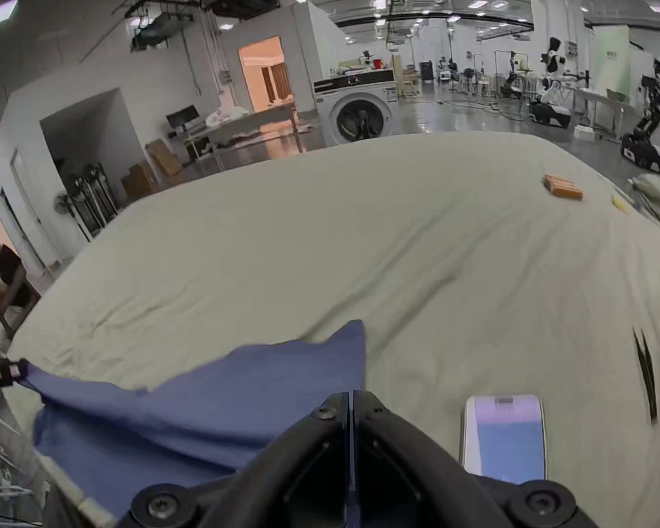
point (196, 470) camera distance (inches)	5.7
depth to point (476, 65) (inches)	220.2
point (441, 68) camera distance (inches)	234.4
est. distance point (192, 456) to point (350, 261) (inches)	12.4
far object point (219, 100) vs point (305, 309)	point (219, 100)
